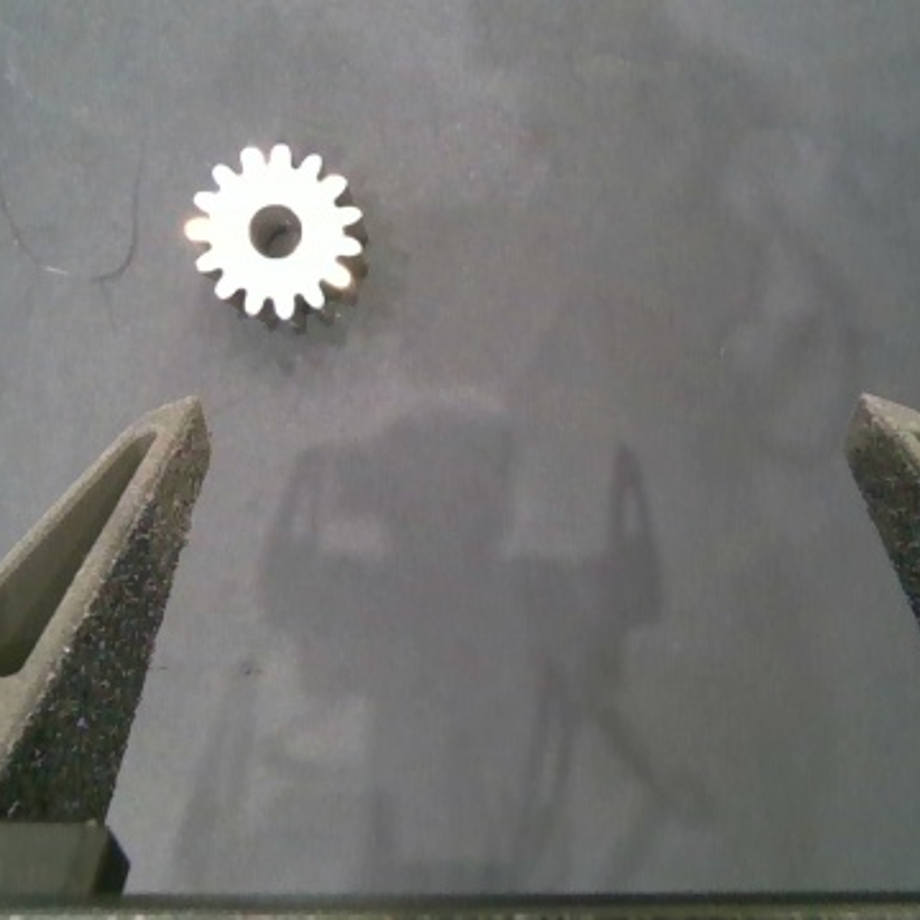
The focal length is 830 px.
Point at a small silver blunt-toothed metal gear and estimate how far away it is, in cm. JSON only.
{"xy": [272, 226], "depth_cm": 24.9}
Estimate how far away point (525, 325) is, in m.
0.273
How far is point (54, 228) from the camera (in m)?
0.266
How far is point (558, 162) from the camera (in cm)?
27.1
